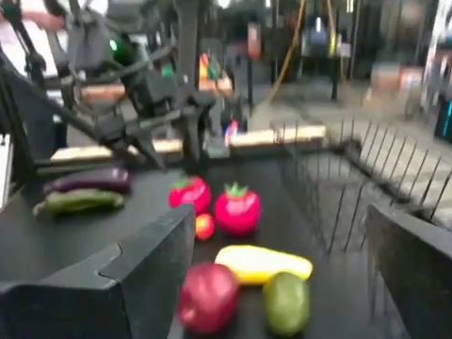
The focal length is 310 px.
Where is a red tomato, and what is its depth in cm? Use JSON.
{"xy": [238, 201], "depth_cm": 43.9}
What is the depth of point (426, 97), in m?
3.658
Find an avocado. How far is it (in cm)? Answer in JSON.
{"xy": [286, 287], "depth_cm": 30.3}
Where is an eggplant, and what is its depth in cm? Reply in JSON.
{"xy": [104, 179], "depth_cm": 53.2}
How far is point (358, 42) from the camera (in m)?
4.765
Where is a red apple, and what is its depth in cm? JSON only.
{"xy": [207, 306], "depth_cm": 28.8}
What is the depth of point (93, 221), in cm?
45.6
